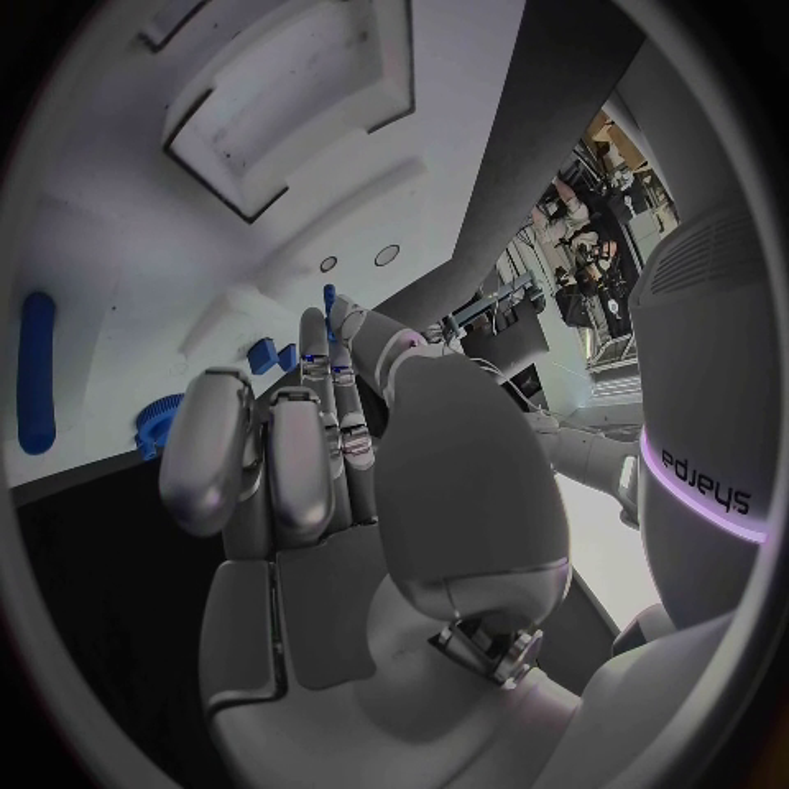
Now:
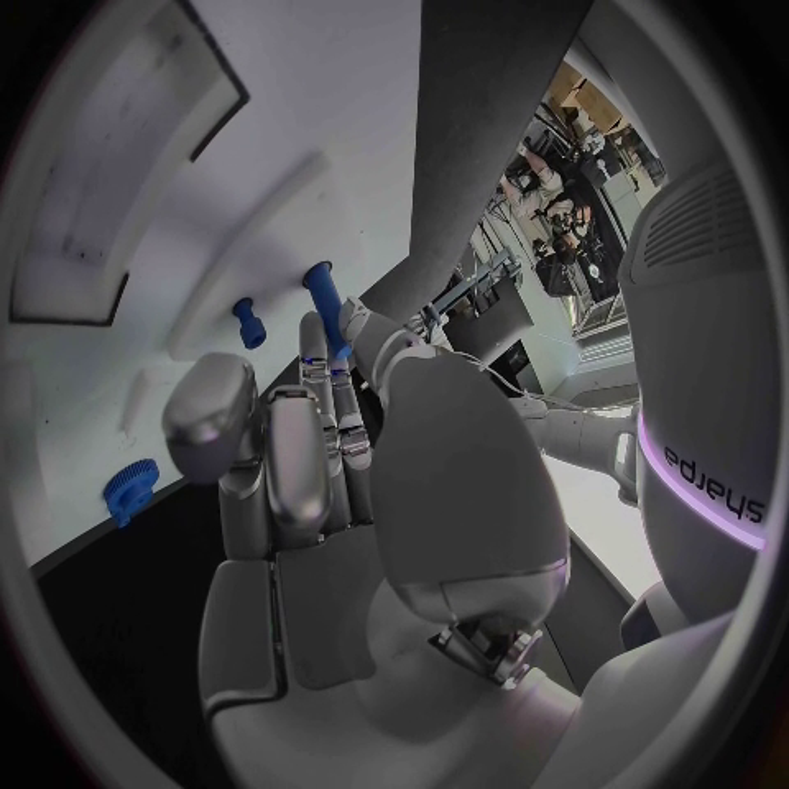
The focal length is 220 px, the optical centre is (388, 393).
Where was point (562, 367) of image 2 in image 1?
[574, 398]
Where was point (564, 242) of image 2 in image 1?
[586, 273]
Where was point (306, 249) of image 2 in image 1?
[385, 230]
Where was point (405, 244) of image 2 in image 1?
[452, 248]
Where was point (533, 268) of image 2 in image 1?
[553, 296]
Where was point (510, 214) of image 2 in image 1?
[535, 239]
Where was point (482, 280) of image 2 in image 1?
[503, 299]
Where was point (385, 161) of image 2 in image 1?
[456, 176]
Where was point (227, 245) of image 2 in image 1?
[338, 205]
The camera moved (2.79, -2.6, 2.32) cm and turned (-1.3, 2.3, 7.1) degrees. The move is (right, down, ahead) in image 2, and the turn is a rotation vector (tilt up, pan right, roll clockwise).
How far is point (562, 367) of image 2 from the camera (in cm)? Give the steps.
Same point in image 1: (574, 398)
Lens distortion: too large to triangulate
Depth by eye: about 266.1 cm
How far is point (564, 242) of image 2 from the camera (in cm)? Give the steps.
Same point in image 1: (586, 273)
Lens distortion: too large to triangulate
Depth by eye: about 168.6 cm
